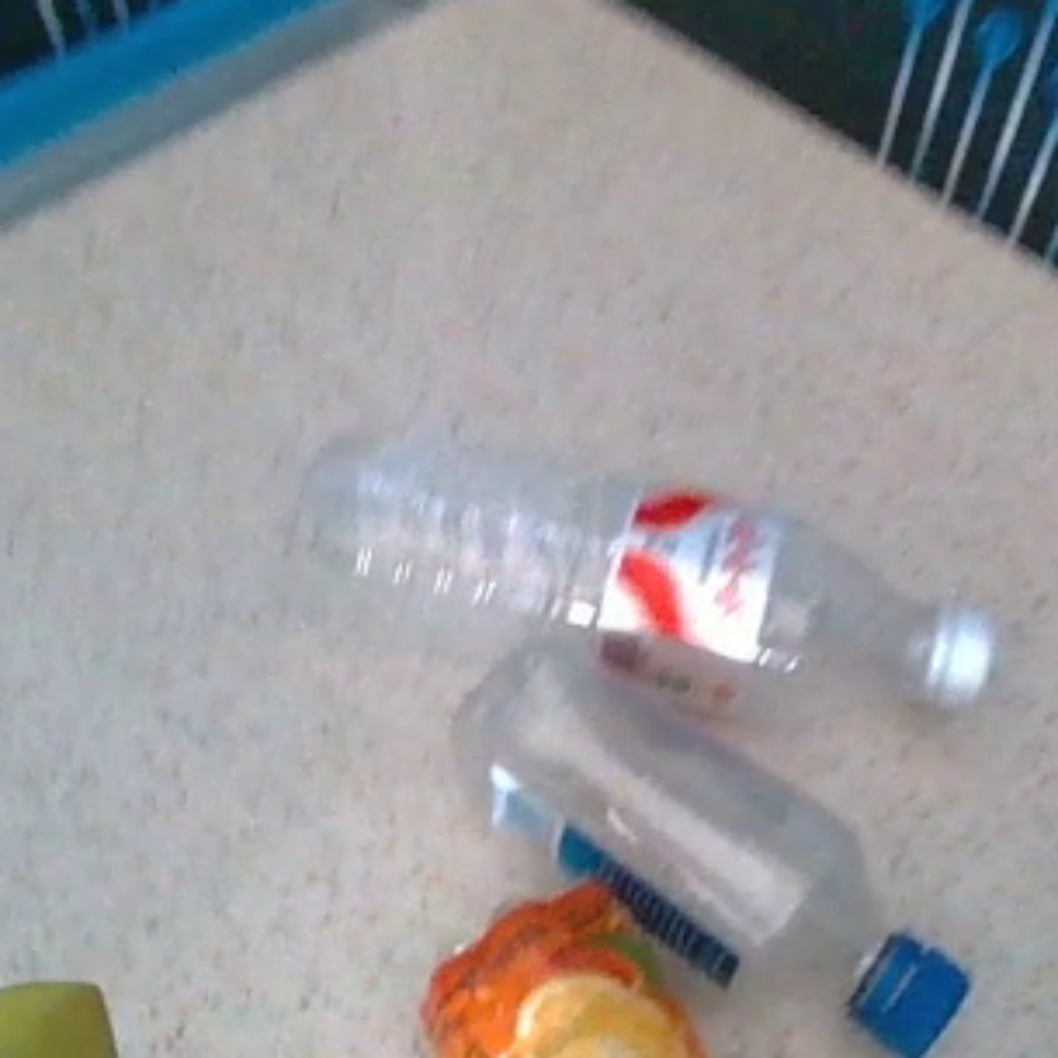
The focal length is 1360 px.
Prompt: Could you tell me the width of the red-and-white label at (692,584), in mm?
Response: Roughly 48 mm.

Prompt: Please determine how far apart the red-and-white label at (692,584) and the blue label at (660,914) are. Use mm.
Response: roughly 99 mm

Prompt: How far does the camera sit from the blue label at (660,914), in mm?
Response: It's roughly 379 mm from the lens.

